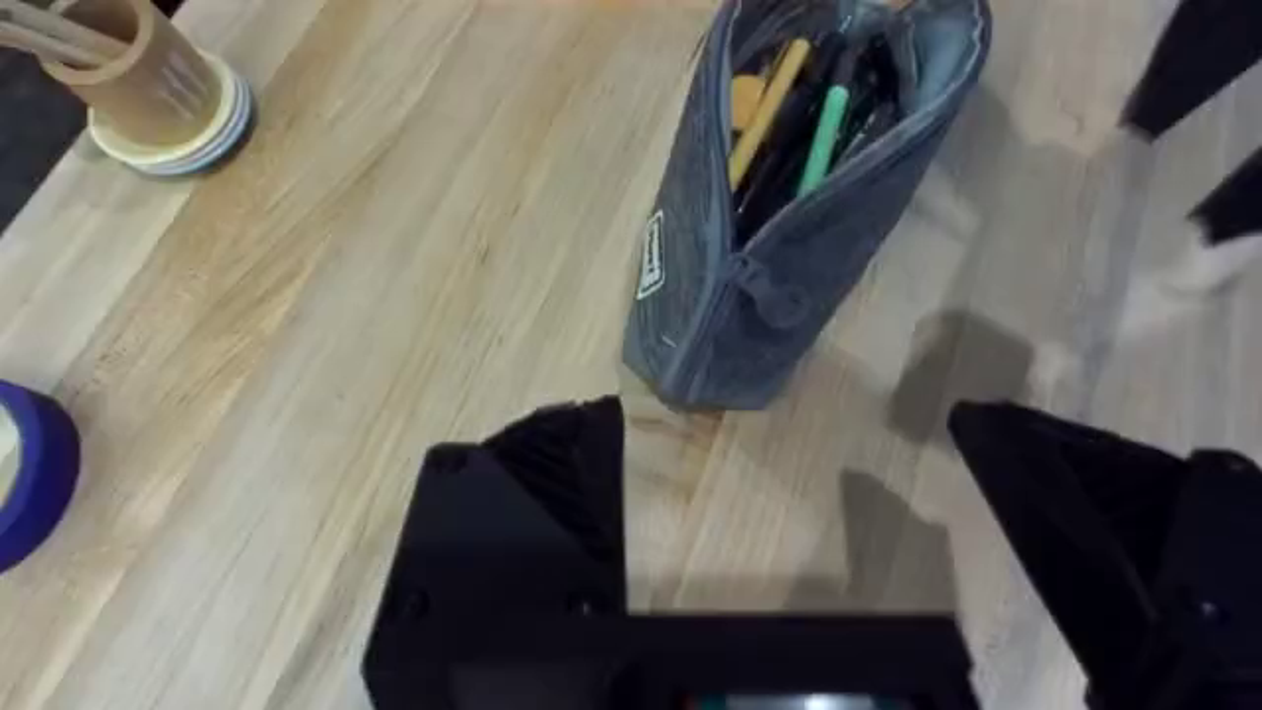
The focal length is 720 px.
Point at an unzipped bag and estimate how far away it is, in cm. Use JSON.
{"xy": [791, 235], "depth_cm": 28.1}
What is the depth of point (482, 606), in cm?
12.4
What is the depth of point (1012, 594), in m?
0.31
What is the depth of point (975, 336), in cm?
34.8
